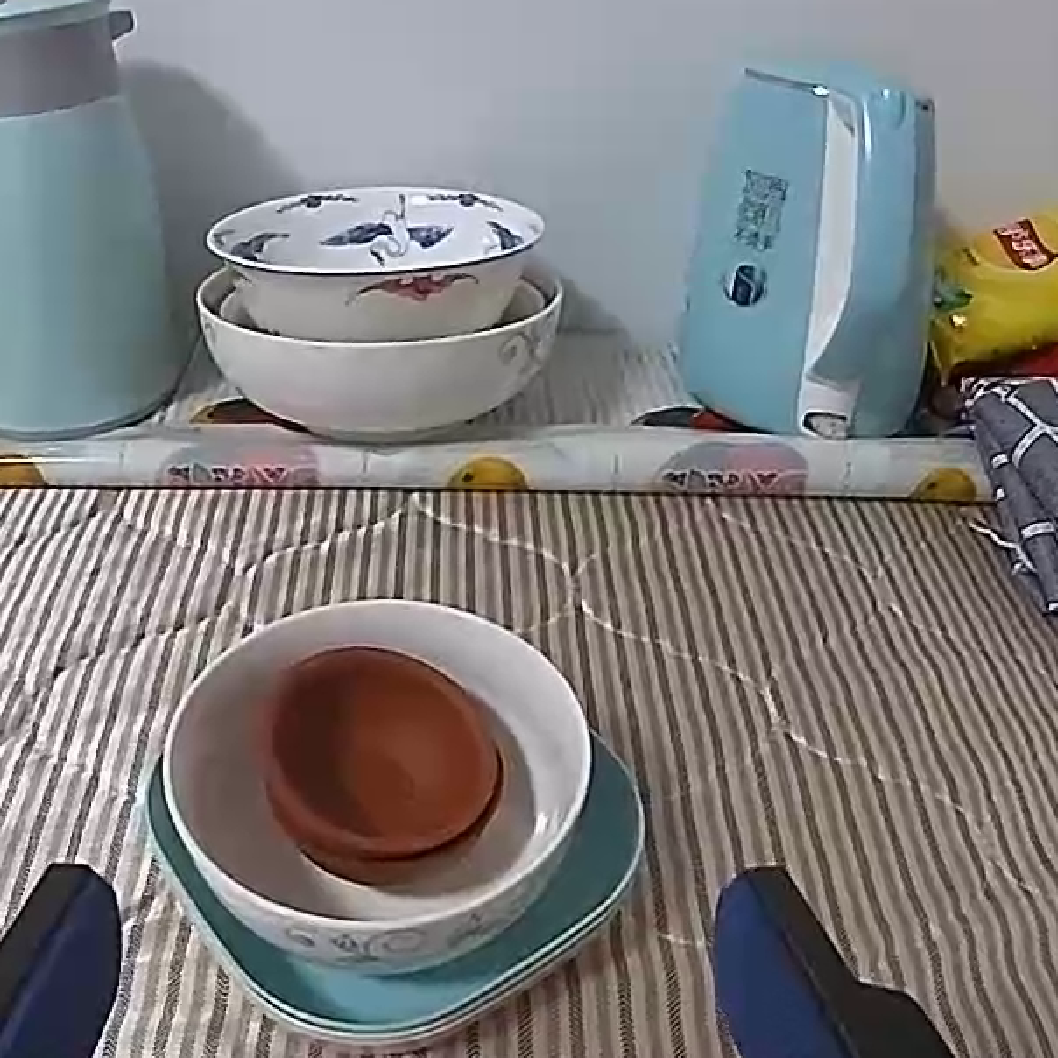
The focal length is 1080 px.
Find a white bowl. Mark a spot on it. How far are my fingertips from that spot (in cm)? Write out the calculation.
Where the fingertips would meet: at (416, 888), depth ≈ 13.1 cm
White bowl: at (244, 673), depth ≈ 33.4 cm
Ahead = object depth − fingertip depth = 33.4 − 13.1 = 20.3 cm
Right of the fingertips ≈ -5.4 cm
Down from the fingertips ≈ -1.4 cm
Distance = √(ahead² + right² + down²) = √(20.3² + (-5.4)² + (-1.4)²) = 21.1 cm
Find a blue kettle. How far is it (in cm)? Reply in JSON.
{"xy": [69, 333], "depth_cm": 54.4}
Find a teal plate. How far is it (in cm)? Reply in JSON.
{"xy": [331, 1006], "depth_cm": 28.1}
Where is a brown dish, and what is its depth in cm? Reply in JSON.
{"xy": [380, 761], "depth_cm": 33.0}
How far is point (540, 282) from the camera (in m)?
0.575
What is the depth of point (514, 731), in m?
0.330
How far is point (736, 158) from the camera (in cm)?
52.5
